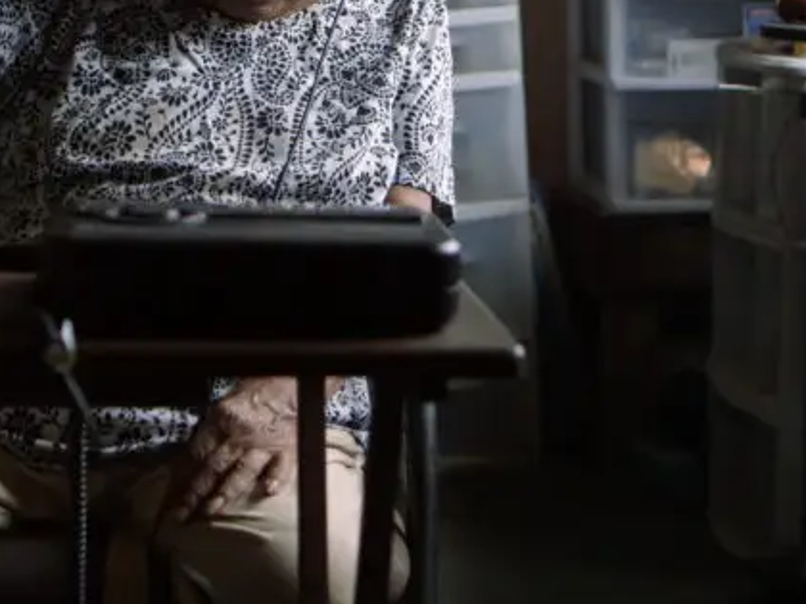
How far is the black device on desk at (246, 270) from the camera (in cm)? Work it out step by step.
Opposite edges: (35, 270), (462, 270)
Real size ≈ 24.7 cm
Apparent size = 462 − 35 = 427 px
Focal length ≈ 1960 px
Distance from the camera = focal length × real size / apparent size = 1960 × 24.7 / 427 = 113.4 cm
